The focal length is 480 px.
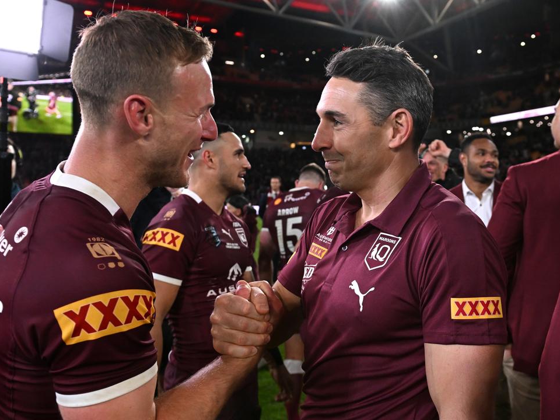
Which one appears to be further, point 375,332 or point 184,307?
point 184,307

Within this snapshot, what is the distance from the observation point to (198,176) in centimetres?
328

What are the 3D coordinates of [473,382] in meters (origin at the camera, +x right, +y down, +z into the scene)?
(0.51, 0.45, 1.24)

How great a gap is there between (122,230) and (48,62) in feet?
5.04

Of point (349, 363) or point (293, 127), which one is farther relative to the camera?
point (293, 127)

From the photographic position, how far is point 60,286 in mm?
1065

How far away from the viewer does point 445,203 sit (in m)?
1.47

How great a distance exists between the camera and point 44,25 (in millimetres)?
2378

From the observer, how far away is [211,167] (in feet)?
10.8

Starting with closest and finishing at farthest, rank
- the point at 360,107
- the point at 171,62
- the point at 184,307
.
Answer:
the point at 171,62 → the point at 360,107 → the point at 184,307

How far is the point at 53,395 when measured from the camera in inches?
45.8

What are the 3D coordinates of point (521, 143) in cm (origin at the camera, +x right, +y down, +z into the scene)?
(1332, -364, 2576)

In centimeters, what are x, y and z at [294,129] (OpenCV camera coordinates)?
(97, -521, 3069)

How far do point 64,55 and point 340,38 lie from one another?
2723cm

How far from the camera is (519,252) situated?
8.99 ft

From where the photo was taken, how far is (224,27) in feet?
93.4

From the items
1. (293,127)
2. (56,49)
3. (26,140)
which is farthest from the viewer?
(293,127)

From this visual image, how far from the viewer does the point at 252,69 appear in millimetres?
31167

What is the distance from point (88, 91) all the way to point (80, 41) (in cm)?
15

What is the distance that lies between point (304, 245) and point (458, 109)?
30.6 meters

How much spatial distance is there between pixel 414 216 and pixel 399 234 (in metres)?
0.08

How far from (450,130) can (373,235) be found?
29359 millimetres

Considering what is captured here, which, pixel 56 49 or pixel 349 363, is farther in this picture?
pixel 56 49
